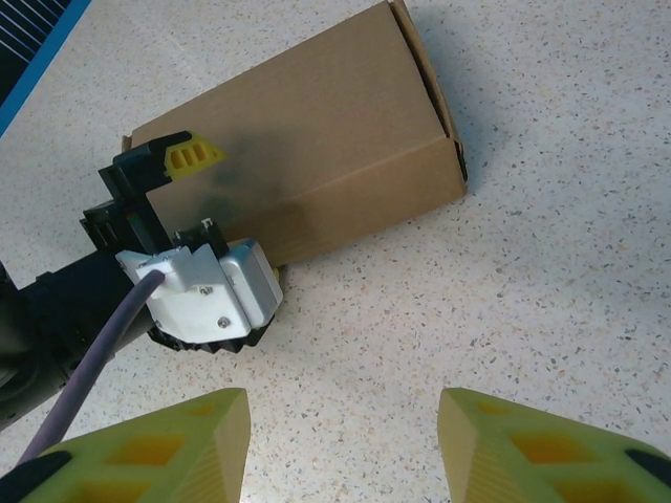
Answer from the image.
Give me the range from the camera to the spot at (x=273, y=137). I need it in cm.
31.2
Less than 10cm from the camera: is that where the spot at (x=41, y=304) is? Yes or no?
no
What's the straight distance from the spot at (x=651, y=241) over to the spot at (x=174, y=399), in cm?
36.3
